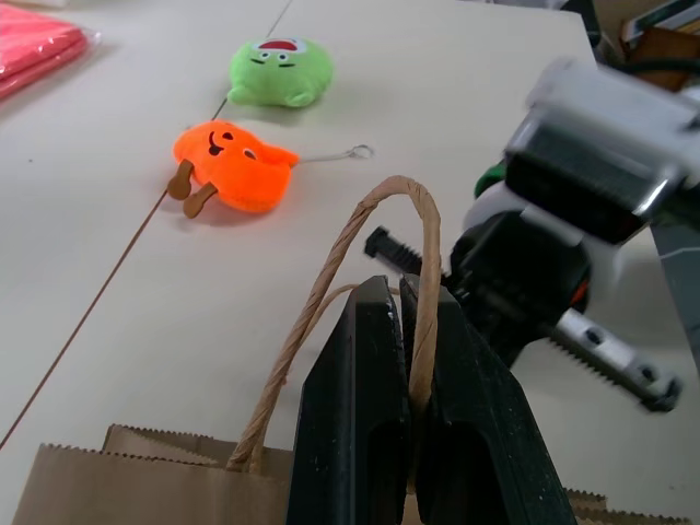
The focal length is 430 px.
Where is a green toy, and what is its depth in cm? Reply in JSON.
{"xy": [276, 71], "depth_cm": 38.0}
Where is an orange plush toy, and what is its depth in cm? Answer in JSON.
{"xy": [236, 168], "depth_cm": 30.4}
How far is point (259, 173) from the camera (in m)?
0.313
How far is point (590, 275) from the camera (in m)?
0.156
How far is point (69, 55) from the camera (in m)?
0.440
